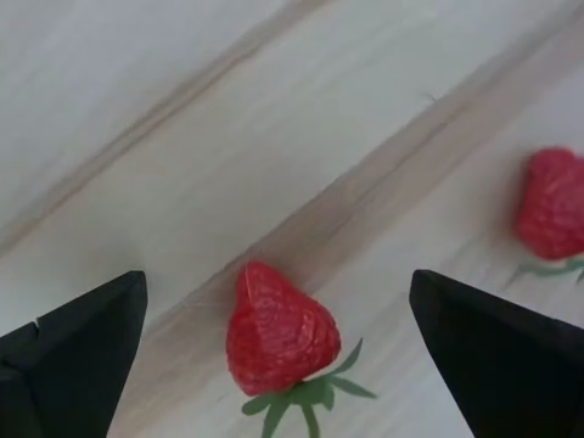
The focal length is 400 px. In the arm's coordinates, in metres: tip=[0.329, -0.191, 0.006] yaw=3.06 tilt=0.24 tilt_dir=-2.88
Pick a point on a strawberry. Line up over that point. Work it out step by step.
Strawberry: pixel (276, 327)
Where the gripper would land: (282, 291)
Error right in the image ≈ -0.006 m
Error up in the image ≈ -0.004 m
Image right, in the arm's axes = (cos(yaw), sin(yaw)) = (cos(3.06), sin(3.06)) = (-0.997, 0.082)
Image up, in the arm's axes = (-sin(yaw), cos(yaw)) = (-0.082, -0.997)
Move = error right × image right + error up × image up = -0.006 × (-0.997, 0.082) + (-0.004) × (-0.082, -0.997) = (0.006, 0.003) m
Target = tip + move = (0.329, -0.191) + (0.006, 0.003) = (0.335, -0.188) m
Distance to move = √(0.006² + 0.003²) = 0.007 m
Already lined up (within 0.02 m)? 0.007 < 0.02, so yes
